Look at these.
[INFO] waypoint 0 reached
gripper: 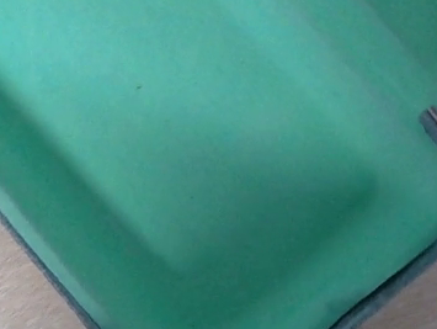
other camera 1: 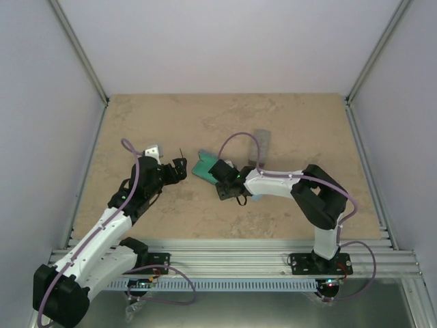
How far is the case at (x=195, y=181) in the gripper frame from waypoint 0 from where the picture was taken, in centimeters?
9.4 cm
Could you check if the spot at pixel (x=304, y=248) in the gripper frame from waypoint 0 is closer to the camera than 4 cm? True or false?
false
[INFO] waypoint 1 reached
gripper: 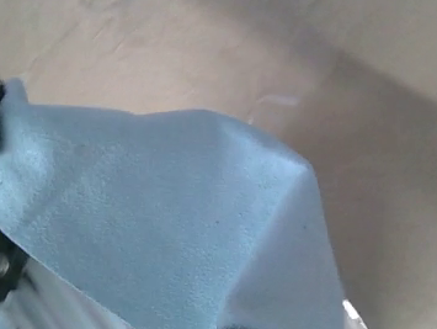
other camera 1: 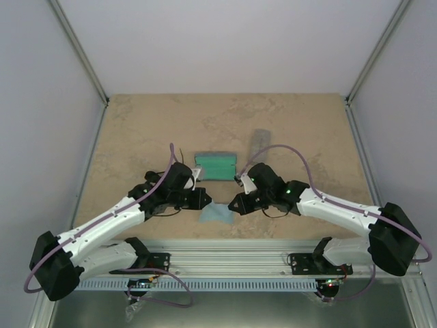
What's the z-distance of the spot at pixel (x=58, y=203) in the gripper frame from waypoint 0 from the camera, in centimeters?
9.3 cm
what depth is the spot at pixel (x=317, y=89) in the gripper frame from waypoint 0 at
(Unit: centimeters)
9.5 cm
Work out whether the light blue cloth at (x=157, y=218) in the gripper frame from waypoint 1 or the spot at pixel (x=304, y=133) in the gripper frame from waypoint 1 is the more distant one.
the spot at pixel (x=304, y=133) in the gripper frame from waypoint 1
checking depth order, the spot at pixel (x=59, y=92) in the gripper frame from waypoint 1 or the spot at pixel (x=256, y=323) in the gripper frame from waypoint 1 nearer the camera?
the spot at pixel (x=256, y=323) in the gripper frame from waypoint 1
